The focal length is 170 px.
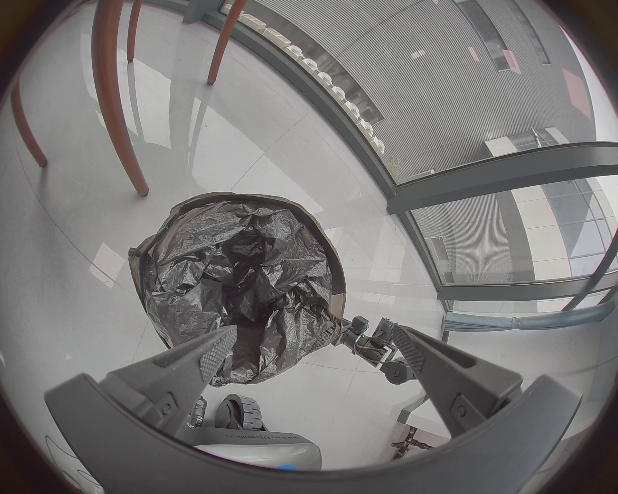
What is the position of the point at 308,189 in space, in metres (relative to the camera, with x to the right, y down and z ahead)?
(-0.003, -0.142, 0.395)

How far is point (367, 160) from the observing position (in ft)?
2.11

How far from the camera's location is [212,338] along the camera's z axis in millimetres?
65

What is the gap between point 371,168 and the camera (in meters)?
0.65

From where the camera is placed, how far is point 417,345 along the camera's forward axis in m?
0.06

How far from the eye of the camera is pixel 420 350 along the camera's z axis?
0.06m

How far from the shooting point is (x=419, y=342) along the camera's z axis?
0.06 meters

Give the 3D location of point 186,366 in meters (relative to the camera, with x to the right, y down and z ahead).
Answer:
(-0.047, 0.045, 0.045)

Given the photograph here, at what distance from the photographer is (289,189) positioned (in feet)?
1.23

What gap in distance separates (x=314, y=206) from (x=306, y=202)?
0.02 meters

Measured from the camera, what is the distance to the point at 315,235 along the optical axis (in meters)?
0.19

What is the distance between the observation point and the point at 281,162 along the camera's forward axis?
37.1 centimetres

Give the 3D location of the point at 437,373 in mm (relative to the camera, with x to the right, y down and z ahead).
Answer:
(54, 53, 49)
